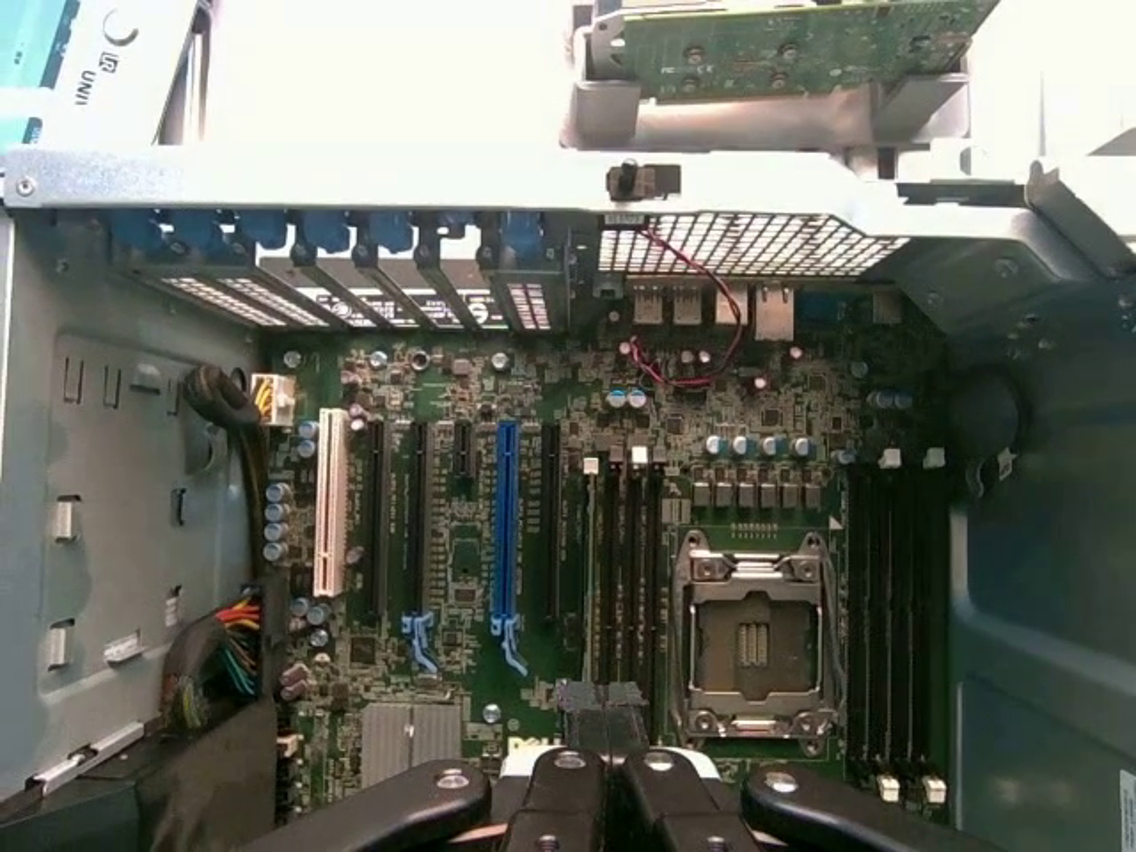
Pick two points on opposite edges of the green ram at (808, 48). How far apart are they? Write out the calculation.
Physical size: about 16.1 cm
Opposite edges: (595, 62), (972, 39)
Size in the image = sqrt((972 - 595)^2 + (62 - 39)^2) = 378 px
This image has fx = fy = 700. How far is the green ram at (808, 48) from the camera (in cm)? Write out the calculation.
Distance = focal length * physical size / size in the image = 700 * 16.1 / 378 = 29.8 cm
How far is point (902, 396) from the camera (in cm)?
32.5
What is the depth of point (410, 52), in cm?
35.7
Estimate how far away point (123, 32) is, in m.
0.325
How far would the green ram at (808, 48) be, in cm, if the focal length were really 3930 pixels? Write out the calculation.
Distance = focal length * physical size / size in the image = 3930 * 16.1 / 378 = 167.4 cm
